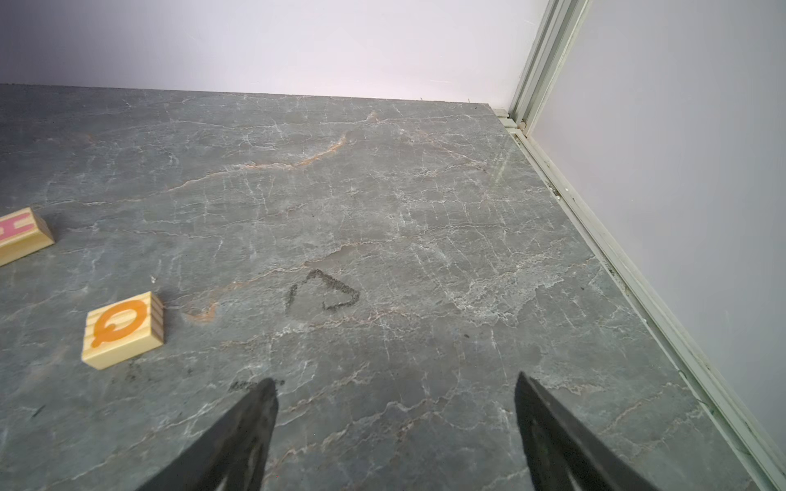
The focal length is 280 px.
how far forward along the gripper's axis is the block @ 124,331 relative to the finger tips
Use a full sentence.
The along-axis distance from the fingertips to the block @ 124,331 works out to 5.2 cm.
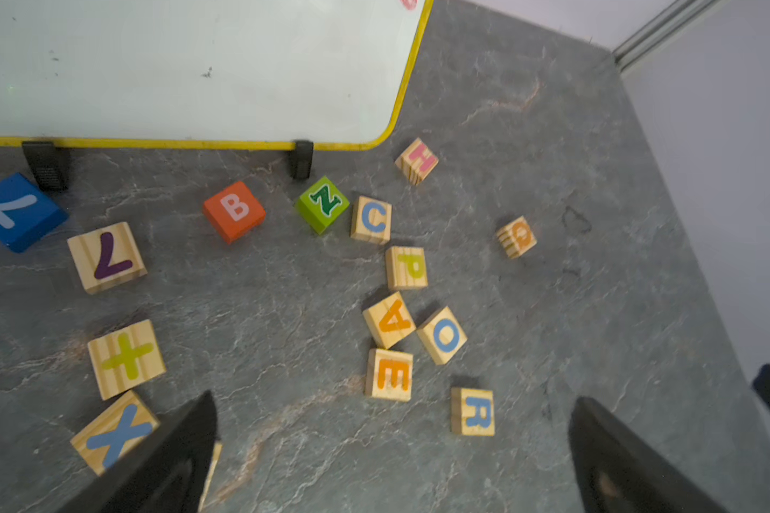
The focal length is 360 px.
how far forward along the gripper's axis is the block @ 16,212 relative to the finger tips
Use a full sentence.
The along-axis distance from the fingertips to the block @ 16,212 works out to 11.5 cm.
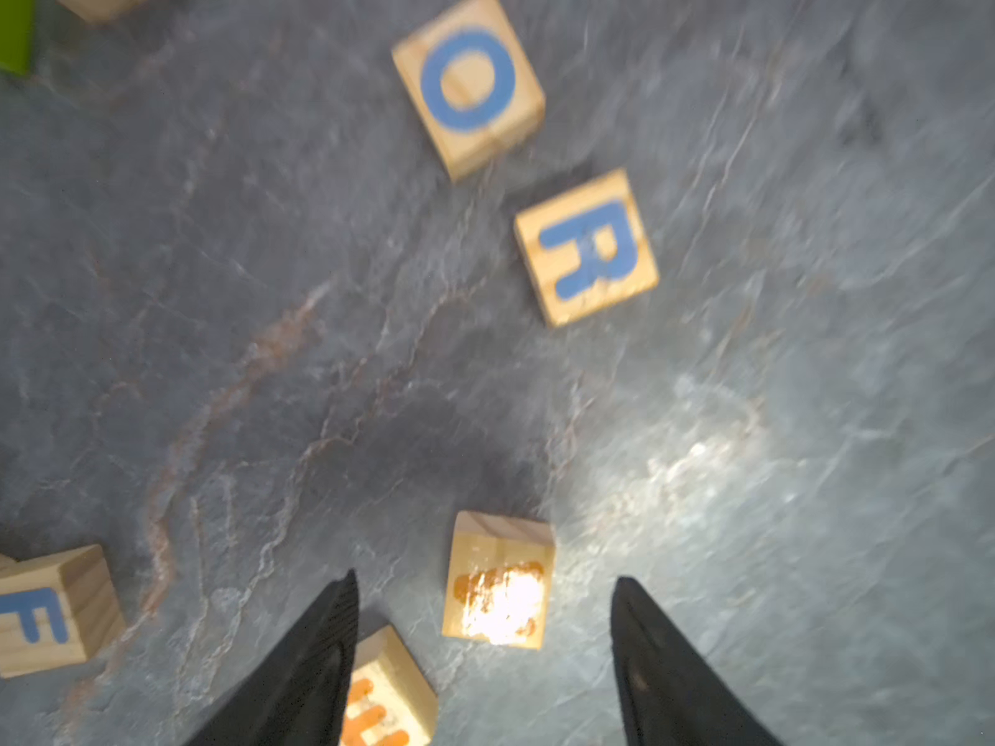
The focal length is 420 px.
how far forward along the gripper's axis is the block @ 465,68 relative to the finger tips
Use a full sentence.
The along-axis distance from the fingertips to the block @ 465,68 works out to 6.6 cm.
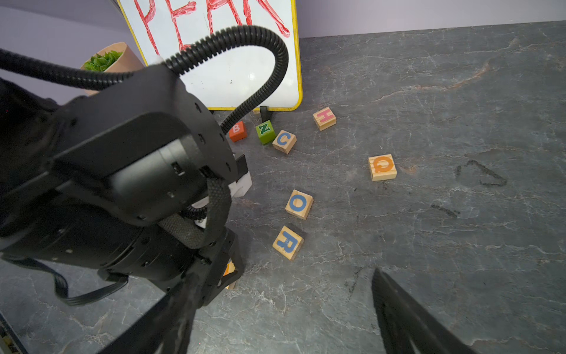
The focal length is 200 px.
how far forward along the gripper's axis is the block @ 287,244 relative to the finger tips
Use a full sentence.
The along-axis distance from the fingertips to the block @ 287,244 works out to 12.7 cm.
